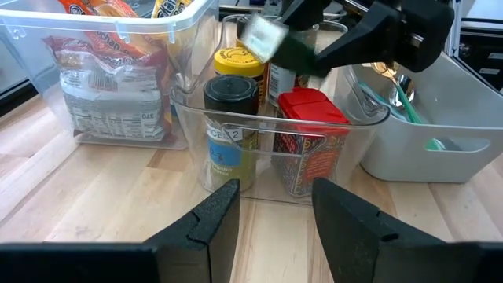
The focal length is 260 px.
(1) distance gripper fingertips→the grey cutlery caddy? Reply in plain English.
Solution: Roughly 19.2 centimeters.
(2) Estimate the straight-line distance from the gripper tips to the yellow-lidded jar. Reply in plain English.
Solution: Approximately 15.6 centimeters.
